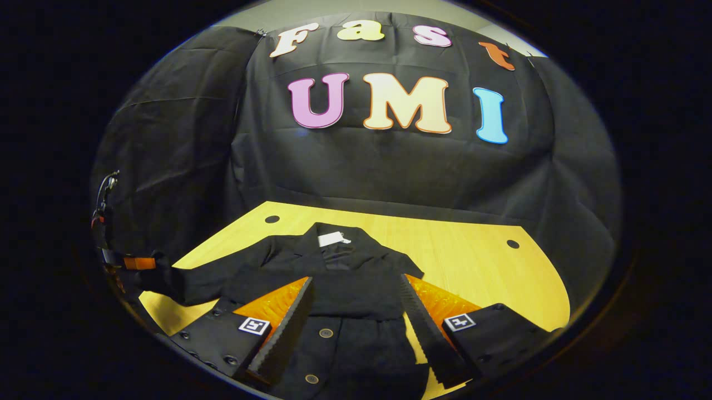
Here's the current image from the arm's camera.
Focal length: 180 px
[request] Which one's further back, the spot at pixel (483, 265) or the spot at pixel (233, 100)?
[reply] spot at pixel (233, 100)
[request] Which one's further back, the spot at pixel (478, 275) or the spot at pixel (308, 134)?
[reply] spot at pixel (308, 134)
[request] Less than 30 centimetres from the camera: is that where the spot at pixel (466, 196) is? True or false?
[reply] False
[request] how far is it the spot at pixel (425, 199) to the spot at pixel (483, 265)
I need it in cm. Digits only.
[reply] 48.2
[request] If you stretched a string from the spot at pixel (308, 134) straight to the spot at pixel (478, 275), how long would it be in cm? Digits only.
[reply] 88.3
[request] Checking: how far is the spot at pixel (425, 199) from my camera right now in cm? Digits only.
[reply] 78.2
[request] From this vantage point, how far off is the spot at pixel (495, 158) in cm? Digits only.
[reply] 58.2
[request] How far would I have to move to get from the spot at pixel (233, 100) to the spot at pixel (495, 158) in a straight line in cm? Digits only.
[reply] 134.0
